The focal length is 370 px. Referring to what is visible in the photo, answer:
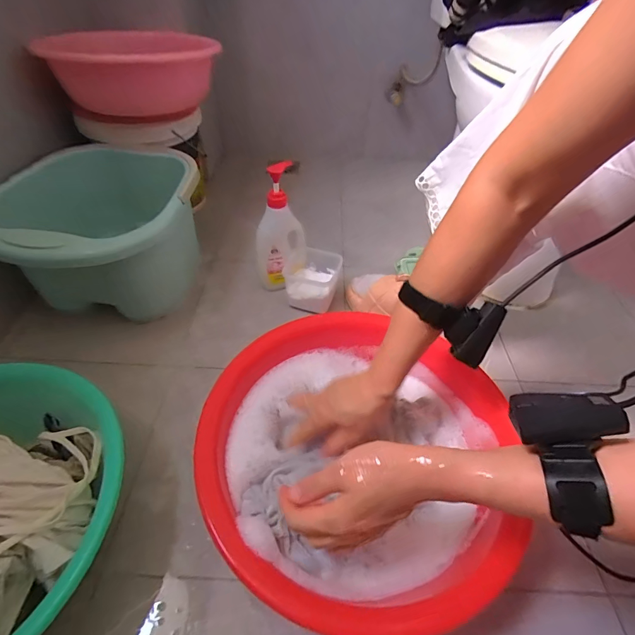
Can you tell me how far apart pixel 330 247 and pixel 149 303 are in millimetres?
719

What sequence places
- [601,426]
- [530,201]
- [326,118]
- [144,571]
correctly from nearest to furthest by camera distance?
[601,426]
[530,201]
[144,571]
[326,118]

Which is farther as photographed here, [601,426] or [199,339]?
[199,339]

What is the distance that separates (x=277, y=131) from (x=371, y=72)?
348mm

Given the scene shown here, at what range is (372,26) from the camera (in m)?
1.014

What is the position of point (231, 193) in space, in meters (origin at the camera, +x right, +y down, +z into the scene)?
(-0.243, -0.350, 1.043)

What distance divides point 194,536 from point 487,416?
402mm

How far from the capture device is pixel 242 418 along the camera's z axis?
478 mm

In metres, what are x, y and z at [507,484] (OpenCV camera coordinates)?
(0.140, 0.123, 0.272)

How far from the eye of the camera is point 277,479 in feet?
1.434

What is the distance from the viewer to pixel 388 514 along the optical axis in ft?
1.005

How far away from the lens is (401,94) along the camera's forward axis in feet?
3.523

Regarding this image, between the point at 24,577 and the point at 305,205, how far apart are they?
3.675ft

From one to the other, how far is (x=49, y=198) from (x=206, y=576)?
716 mm

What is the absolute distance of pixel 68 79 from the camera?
625mm

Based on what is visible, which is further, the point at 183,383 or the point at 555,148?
the point at 183,383

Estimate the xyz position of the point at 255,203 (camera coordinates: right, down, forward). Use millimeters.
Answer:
(-175, -325, 1054)

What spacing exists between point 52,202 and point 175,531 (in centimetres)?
65.0

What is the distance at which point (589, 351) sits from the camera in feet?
2.142

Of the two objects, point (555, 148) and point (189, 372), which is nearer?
point (555, 148)

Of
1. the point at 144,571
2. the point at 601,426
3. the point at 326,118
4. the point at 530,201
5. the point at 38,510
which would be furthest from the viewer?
the point at 326,118

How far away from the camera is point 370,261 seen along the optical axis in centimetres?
90.3

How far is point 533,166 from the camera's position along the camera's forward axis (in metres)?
0.283
